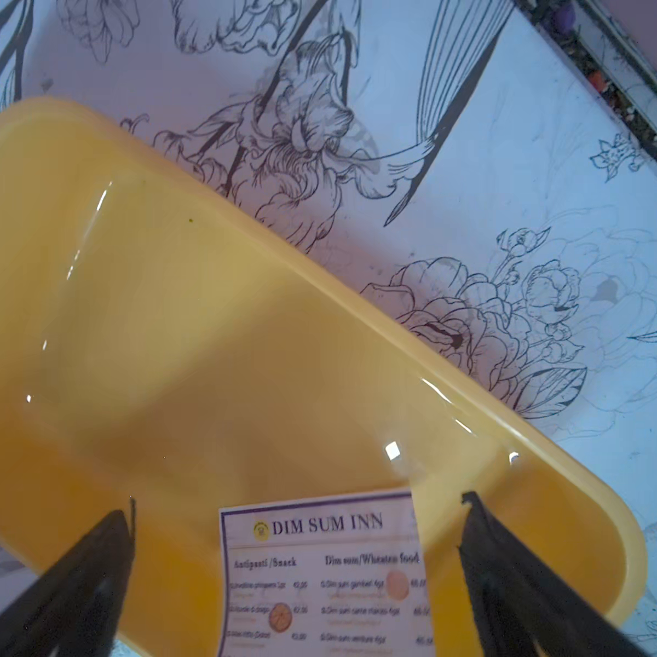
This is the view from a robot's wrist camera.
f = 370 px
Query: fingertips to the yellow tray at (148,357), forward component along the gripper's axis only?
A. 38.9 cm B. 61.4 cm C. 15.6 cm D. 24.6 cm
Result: C
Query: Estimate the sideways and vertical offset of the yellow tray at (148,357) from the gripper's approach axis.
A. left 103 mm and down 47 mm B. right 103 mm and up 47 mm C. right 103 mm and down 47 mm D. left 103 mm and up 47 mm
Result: A
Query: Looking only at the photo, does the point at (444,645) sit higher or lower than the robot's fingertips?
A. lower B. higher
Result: A
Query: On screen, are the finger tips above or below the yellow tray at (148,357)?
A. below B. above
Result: A
